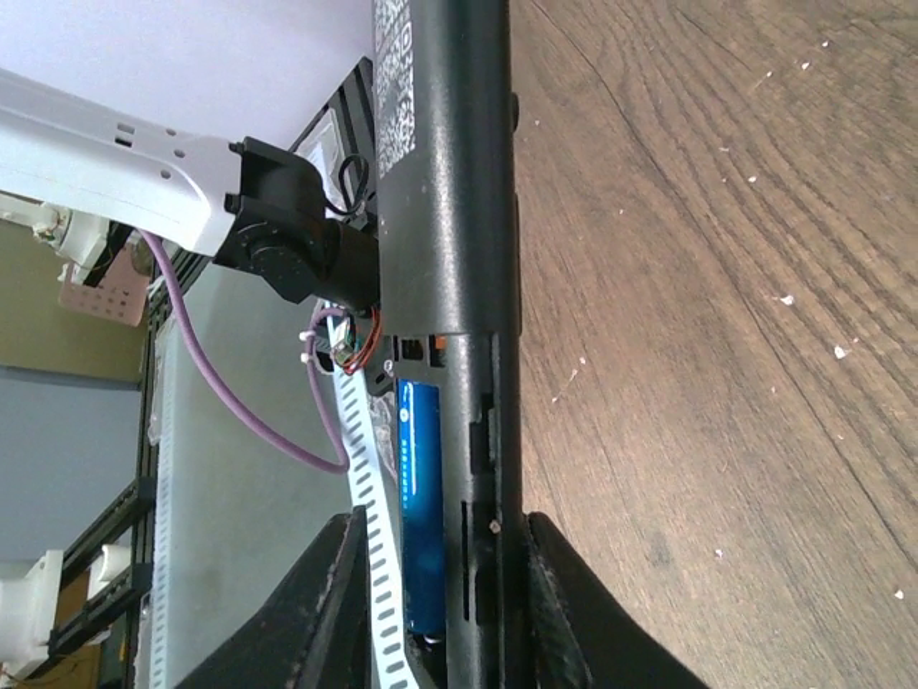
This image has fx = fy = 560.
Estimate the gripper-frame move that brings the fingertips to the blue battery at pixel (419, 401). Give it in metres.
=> left 0.007 metres; up 0.027 metres; forward 0.002 metres
